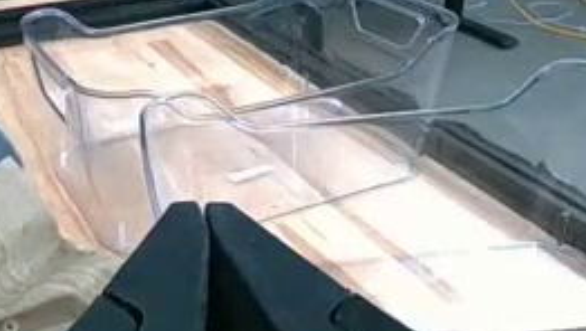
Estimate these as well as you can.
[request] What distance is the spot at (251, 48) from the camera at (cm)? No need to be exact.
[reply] 74 centimetres
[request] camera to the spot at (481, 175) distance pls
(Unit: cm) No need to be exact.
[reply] 50 centimetres
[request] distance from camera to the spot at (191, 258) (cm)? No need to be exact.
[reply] 8 centimetres
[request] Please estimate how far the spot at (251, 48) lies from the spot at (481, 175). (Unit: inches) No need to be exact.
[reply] 12 inches
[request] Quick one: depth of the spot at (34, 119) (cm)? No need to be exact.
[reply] 57 centimetres
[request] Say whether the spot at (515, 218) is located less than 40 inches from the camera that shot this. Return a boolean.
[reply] true
